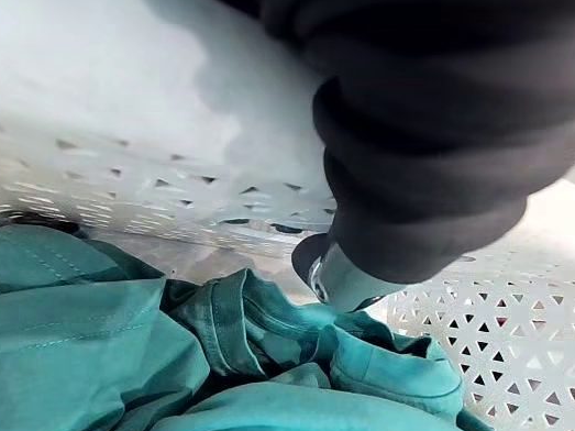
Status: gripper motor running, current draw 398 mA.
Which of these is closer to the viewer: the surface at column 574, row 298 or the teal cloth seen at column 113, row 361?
The teal cloth seen at column 113, row 361, it seems.
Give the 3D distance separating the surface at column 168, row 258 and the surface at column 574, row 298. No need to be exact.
About 22 centimeters apart.
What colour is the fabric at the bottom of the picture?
The fabric is teal.
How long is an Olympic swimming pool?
50 metres.
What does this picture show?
It shows a black, ridged object with a pale tip reaching towards teal fabric in a white, perforated container.
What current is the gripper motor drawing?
398 mA.
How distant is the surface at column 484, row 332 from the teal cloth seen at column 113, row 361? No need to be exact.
Best guess: 20 centimeters.
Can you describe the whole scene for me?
Crumpled teal fabric with visible stitching lies inside a white container with triangular holes in its sides. A black, ridged object with a lighter tip reaches in from the upper right, close to the fabric.
